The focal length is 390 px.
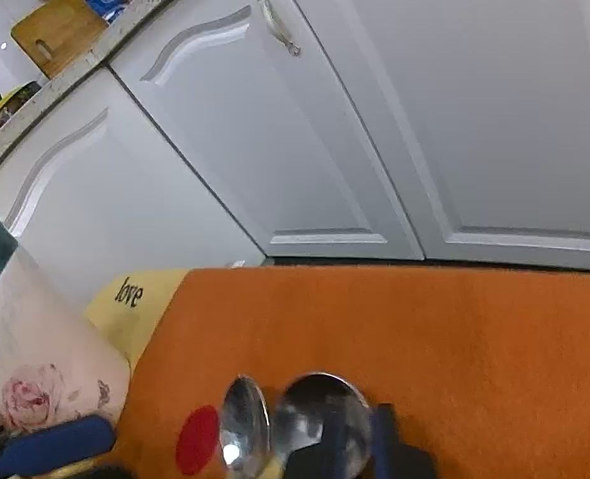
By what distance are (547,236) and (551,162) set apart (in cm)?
16.0

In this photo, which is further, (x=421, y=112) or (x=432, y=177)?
(x=432, y=177)

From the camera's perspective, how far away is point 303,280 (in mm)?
198

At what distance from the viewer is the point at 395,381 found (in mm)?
130

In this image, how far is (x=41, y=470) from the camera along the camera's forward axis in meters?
0.12

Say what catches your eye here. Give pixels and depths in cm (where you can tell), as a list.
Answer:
- larger spoon (305,416): 12.7 cm
- smaller spoon (243,426): 14.1 cm
- white floral holder (30,363): 16.5 cm
- cutting board (61,24)

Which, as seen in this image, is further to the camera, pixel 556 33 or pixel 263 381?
pixel 556 33

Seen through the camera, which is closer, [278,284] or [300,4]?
[278,284]

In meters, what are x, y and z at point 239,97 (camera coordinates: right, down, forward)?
(-0.099, -0.250, 0.644)

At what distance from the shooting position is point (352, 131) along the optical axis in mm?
600

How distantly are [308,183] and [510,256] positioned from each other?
40.2cm

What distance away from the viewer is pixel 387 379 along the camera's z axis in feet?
0.44

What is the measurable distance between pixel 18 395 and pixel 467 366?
0.710 ft

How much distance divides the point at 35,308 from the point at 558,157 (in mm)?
578

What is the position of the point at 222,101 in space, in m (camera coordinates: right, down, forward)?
(-0.133, -0.252, 0.668)

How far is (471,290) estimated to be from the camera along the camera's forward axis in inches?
5.51

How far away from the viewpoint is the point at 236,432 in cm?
14.1

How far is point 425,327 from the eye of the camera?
14.0 centimetres
